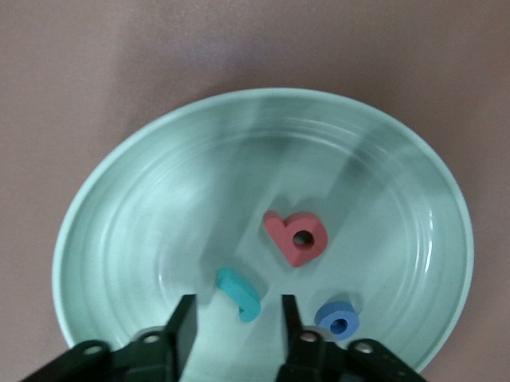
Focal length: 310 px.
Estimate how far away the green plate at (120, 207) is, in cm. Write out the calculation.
Actual size ≈ 18.3 cm
Opposite edges: (59, 235), (472, 235)
Size in the image = 472 - 59 = 413 px
Depth = focal length · actual size / size in the image = 310 · 18.3 / 413 = 13.7 cm
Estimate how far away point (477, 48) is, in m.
0.141
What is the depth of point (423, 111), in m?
0.149
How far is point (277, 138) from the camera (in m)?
0.140
